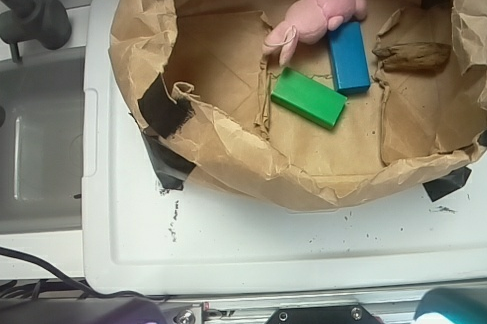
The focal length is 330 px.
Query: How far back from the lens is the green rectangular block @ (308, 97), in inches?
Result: 11.2 inches
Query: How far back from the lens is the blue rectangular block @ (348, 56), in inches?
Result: 11.2 inches
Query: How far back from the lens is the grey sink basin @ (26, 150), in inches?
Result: 13.9 inches
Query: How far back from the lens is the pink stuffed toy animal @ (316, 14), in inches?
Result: 10.4 inches
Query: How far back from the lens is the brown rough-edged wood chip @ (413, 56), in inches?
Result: 10.9 inches
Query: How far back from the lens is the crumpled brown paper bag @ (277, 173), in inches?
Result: 6.6 inches
